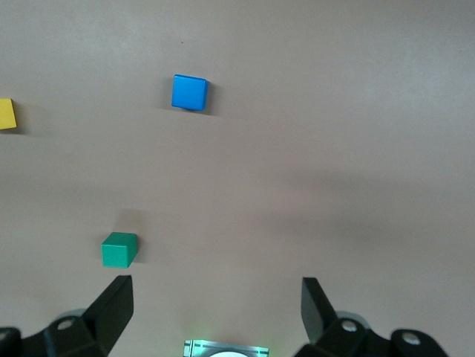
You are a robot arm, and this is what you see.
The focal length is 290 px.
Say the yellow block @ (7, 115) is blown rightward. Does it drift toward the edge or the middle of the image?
The middle
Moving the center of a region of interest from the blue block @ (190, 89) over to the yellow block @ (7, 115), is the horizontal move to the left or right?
Left
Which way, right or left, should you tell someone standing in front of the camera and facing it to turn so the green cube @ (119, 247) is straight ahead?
Right
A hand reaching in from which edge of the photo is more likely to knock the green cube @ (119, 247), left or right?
Left
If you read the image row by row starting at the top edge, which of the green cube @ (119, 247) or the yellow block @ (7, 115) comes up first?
The yellow block
